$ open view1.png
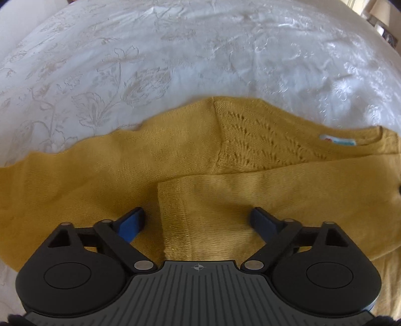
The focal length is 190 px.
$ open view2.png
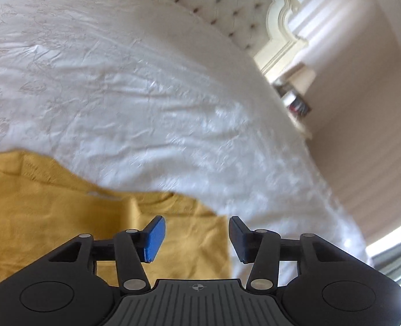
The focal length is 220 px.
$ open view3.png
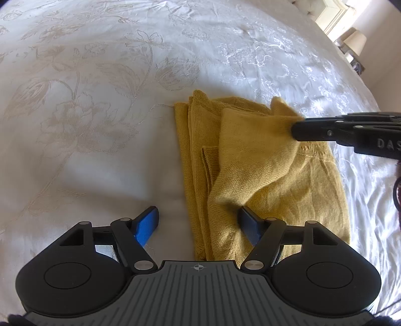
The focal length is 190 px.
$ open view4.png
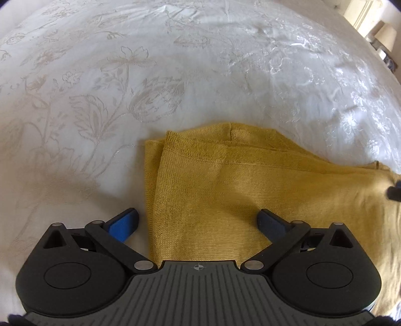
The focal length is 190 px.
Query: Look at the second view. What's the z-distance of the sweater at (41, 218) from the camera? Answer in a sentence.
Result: That's 21.1 cm.
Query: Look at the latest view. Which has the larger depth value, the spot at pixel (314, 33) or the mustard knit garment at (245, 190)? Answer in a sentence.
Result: The spot at pixel (314, 33) is the more distant one.
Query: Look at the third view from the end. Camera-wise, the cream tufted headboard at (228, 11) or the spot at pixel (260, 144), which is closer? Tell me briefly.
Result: the spot at pixel (260, 144)
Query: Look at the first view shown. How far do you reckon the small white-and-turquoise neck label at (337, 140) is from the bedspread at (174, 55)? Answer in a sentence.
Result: The distance is about 22.4 cm.
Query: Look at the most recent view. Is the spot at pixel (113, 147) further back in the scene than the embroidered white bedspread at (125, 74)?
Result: no
